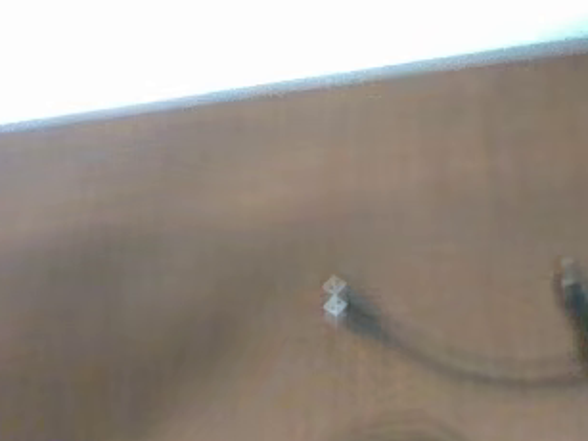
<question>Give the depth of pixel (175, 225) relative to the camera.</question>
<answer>20.2 in.</answer>
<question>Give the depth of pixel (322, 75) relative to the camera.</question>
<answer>22.3 in.</answer>
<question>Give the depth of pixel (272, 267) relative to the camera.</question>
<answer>18.3 in.</answer>
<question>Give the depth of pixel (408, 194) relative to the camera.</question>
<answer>18.5 in.</answer>
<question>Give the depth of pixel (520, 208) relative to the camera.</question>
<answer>17.1 in.</answer>
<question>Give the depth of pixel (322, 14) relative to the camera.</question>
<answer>20.5 in.</answer>
